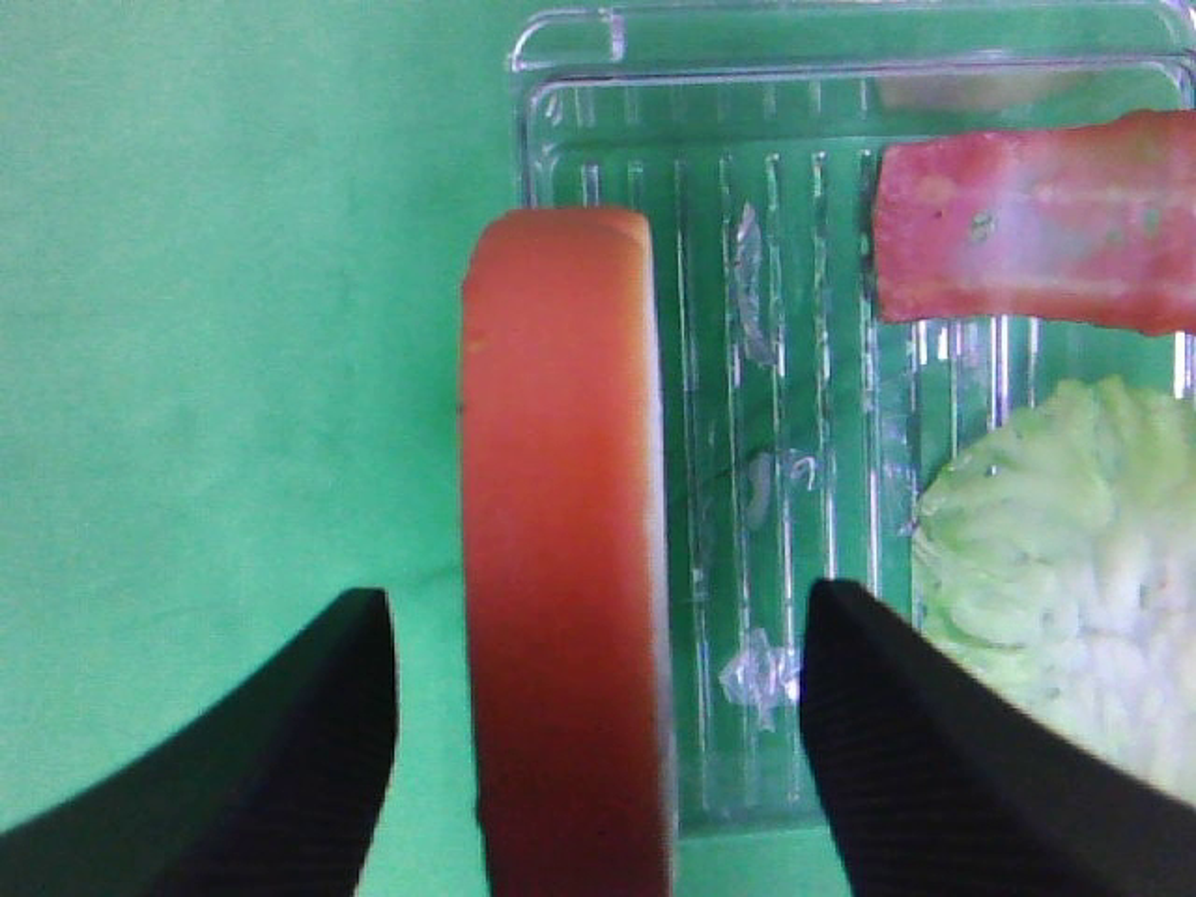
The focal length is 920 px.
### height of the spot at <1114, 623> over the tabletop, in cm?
roughly 3.3 centimeters

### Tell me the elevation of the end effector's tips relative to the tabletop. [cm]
roughly 10.7 centimeters

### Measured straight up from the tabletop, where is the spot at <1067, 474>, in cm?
roughly 2.2 centimeters

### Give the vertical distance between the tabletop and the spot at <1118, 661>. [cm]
roughly 3.4 centimeters

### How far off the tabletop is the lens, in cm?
roughly 22.3 centimeters

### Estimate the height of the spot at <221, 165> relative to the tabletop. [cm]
roughly 0.0 centimeters

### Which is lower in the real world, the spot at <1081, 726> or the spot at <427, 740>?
the spot at <427, 740>

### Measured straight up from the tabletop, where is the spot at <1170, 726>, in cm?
roughly 4.6 centimeters

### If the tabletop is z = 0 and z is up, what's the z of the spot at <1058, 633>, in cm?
roughly 1.8 centimeters

